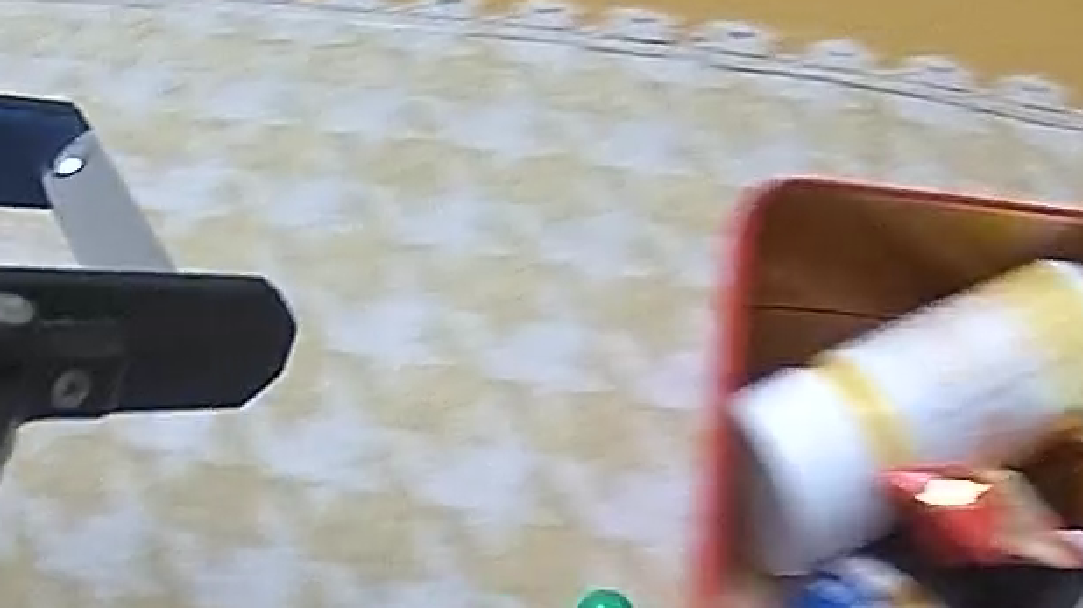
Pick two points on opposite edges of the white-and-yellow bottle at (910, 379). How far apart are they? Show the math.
True size ≈ 3.9 cm
Edges: (882, 324), (956, 467)
Apparent size = sqrt((956 - 882)^2 + (467 - 324)^2) = 161 px
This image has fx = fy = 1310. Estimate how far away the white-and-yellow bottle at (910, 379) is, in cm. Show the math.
Depth = focal length * true size / apparent size = 1310 * 3.9 / 161 = 31.7 cm
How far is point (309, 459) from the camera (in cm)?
34.0
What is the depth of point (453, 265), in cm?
38.0
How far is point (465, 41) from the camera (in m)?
0.437
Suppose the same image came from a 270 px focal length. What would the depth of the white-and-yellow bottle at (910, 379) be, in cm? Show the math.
Depth = focal length * true size / apparent size = 270 * 3.9 / 161 = 6.5 cm
